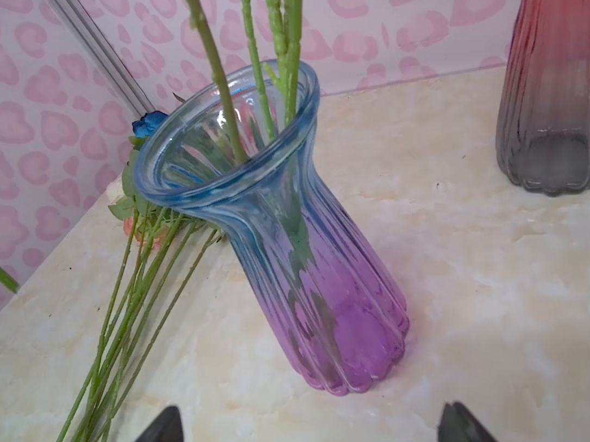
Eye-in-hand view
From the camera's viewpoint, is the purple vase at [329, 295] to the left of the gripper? no
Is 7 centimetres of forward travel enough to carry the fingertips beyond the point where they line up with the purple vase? no
